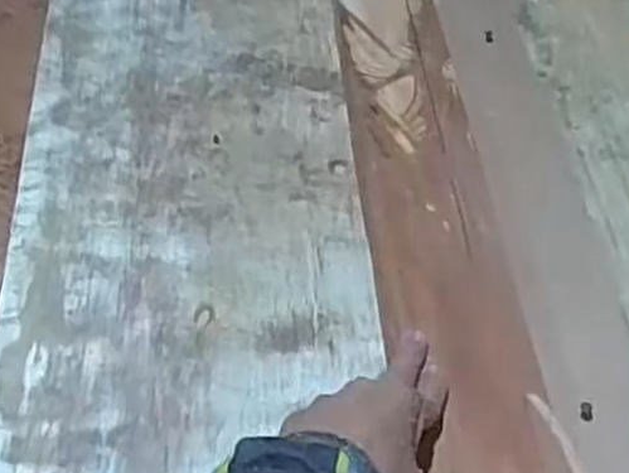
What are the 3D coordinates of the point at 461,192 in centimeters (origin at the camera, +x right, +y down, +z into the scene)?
(11.6, -3.5, 68.6)

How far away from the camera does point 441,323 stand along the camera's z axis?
0.607 metres

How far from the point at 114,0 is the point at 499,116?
0.433 m

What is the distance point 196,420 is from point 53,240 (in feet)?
0.693

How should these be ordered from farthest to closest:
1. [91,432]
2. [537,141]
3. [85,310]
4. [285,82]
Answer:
[285,82] > [537,141] > [85,310] > [91,432]

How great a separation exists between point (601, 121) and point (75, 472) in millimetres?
532

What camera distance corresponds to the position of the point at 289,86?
0.833 metres

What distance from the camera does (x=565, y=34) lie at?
0.867m

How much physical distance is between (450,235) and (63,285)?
1.008 feet

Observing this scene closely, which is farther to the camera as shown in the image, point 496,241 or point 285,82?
point 285,82

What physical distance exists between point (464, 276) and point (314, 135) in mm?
225

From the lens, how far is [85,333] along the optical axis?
0.667 m

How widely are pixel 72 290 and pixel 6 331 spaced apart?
5.7 cm

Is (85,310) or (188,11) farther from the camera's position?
(188,11)

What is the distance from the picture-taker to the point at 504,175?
709 mm

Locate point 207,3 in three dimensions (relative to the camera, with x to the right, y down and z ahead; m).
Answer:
(-0.113, -0.246, 0.920)

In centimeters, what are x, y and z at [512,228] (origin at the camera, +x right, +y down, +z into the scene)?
(15.3, -0.6, 67.5)

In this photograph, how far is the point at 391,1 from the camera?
829 millimetres

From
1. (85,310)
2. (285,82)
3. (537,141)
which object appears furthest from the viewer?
(285,82)

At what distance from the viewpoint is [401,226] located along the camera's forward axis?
0.666 m

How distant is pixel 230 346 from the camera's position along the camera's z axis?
656 mm

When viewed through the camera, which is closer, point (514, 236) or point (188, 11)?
point (514, 236)

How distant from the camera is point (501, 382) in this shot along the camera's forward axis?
0.579 meters
